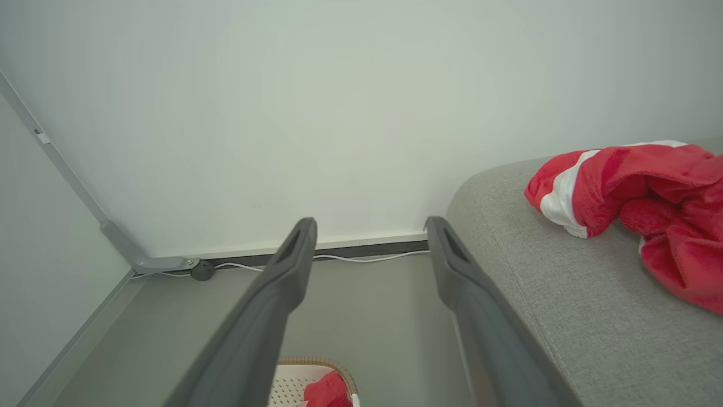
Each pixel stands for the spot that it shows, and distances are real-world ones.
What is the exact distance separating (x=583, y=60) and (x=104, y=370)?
3.695 ft

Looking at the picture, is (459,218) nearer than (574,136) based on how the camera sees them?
Yes

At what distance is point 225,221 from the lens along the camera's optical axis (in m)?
0.71

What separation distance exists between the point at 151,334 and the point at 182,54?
2.029ft

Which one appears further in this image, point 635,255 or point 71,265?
point 71,265

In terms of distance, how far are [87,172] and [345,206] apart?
23.83 inches

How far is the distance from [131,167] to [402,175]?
61.2 centimetres

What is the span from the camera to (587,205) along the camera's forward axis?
0.24 meters

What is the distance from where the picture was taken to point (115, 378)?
0.57 m

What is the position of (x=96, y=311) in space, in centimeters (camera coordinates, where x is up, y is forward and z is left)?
(-25.5, 64.3, 62.7)

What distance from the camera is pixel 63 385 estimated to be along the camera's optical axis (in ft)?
1.83

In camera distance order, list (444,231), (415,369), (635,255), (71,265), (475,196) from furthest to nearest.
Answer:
(71,265) → (415,369) → (475,196) → (635,255) → (444,231)

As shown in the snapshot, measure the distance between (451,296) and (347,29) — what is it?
50.1 centimetres

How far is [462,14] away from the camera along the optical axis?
1.466 feet

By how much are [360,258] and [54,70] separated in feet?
2.47

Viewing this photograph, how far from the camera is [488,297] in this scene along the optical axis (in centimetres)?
7.3

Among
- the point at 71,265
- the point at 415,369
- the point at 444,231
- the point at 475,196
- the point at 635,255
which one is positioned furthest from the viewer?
the point at 71,265

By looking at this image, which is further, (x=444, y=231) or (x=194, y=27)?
(x=194, y=27)

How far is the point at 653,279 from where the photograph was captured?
0.22m

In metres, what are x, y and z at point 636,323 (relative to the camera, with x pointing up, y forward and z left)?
(-0.088, 0.200, -0.203)

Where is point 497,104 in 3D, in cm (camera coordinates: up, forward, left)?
(18.6, 52.6, -25.6)

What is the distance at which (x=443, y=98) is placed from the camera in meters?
0.53

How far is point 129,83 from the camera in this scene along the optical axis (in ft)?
1.73
